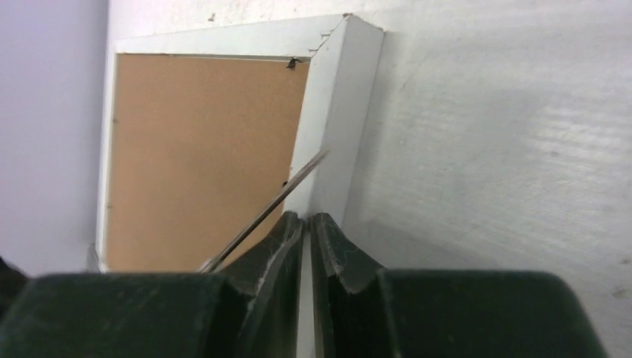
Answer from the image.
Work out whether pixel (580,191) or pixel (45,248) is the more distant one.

Pixel (45,248)

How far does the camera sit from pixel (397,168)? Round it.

Around 14 centimetres

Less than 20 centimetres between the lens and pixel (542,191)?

Yes

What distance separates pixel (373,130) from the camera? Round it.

Around 15 centimetres

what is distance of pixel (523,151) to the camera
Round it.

Around 11 centimetres

